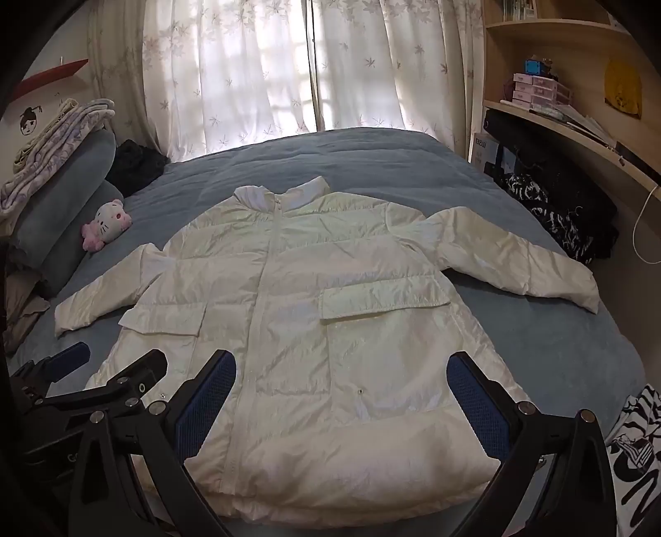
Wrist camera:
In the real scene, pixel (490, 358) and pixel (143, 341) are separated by 47.4cm, point to point.
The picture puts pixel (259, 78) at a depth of 125.5cm.
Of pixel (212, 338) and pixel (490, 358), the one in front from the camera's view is pixel (490, 358).
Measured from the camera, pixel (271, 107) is 140.8cm away.
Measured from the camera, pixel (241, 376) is 26.2cm away.
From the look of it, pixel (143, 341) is 29.0cm from the camera.
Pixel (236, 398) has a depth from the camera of 24.0cm.
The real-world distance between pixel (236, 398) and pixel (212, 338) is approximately 9.5cm.
